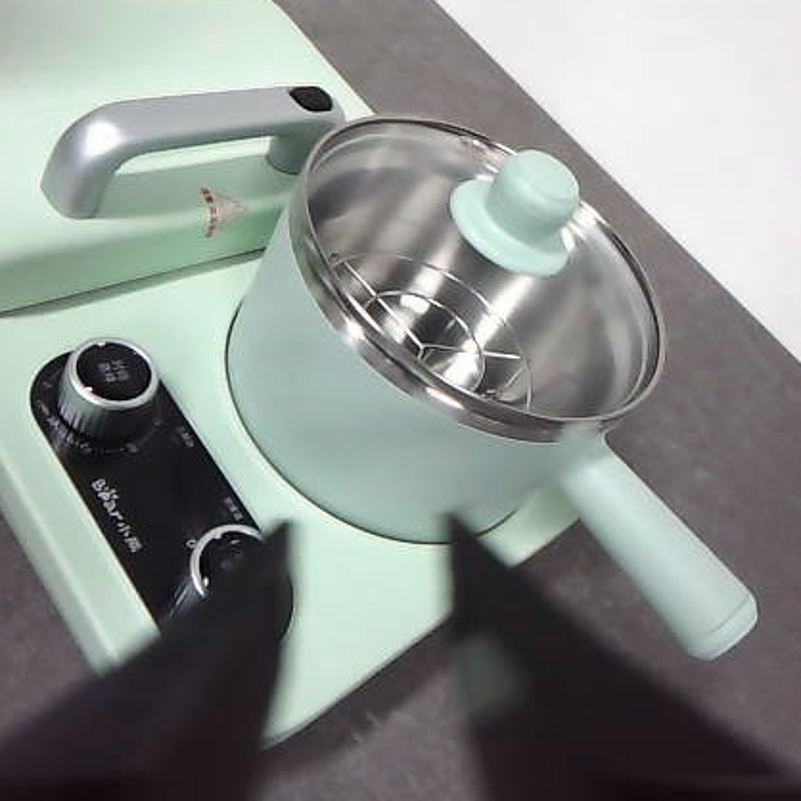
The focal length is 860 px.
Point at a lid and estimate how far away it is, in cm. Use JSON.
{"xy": [531, 326], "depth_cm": 38.1}
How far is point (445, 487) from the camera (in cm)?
31.4
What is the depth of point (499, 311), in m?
0.38
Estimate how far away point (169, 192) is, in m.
0.36
